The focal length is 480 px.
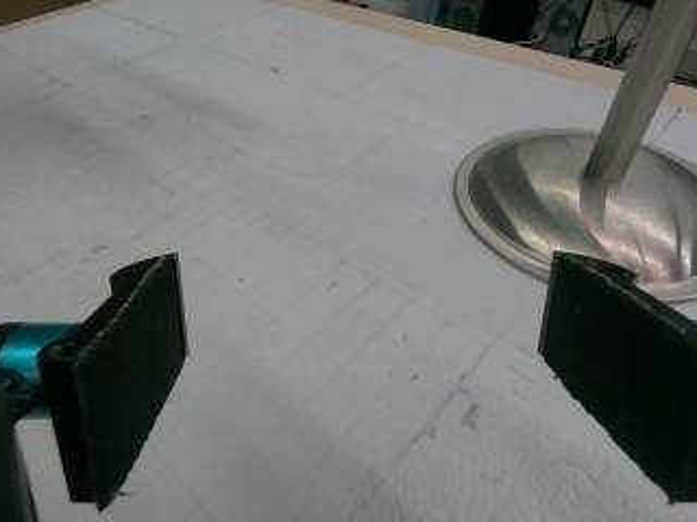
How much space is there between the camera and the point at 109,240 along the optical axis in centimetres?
24.6

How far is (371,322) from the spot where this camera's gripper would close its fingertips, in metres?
0.098

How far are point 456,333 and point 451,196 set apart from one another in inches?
3.79

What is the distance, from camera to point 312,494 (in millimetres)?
156

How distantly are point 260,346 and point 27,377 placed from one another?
0.132 meters

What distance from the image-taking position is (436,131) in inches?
12.67

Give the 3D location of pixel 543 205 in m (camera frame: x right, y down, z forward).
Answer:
(0.102, -0.029, 0.257)

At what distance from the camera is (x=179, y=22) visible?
0.486 meters

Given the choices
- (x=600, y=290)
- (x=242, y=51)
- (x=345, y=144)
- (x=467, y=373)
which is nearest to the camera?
(x=600, y=290)

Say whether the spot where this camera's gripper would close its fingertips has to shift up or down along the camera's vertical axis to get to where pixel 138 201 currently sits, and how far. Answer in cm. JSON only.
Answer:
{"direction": "up", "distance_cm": 4.2}

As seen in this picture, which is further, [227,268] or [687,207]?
[687,207]

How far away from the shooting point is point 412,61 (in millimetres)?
405

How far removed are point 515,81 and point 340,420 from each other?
310mm

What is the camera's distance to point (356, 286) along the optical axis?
223 mm

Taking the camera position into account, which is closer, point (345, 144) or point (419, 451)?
point (419, 451)

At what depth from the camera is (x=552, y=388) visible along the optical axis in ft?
0.610

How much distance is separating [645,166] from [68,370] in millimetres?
304

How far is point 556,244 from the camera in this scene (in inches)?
9.32

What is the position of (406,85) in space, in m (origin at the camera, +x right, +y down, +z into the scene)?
(0.044, -0.137, 0.372)

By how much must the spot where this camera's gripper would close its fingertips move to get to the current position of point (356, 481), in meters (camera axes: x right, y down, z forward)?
(0.002, 0.068, 0.047)

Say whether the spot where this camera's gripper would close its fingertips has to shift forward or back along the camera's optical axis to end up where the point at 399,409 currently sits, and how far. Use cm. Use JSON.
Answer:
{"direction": "forward", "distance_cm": 6.6}

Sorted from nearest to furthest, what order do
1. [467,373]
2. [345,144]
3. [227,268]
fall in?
[467,373] → [227,268] → [345,144]

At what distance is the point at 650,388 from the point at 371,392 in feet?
0.384

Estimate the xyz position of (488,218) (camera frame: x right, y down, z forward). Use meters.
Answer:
(0.072, -0.022, 0.251)

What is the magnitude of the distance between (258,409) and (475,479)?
0.080 meters

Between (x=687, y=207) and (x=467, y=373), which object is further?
(x=687, y=207)

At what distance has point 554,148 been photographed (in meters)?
0.295
